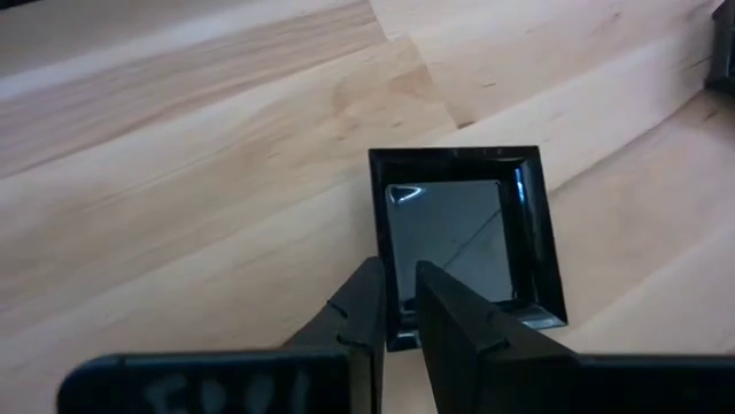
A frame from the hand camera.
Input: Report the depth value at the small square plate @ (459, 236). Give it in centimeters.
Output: 12.9 cm.
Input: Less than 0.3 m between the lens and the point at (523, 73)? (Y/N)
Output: Y.
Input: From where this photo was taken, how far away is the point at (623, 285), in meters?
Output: 0.146 m.
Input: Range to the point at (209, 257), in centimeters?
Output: 11.7 cm.
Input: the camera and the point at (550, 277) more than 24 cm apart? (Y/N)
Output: N.
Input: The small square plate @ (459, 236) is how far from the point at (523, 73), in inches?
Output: 3.0 in.
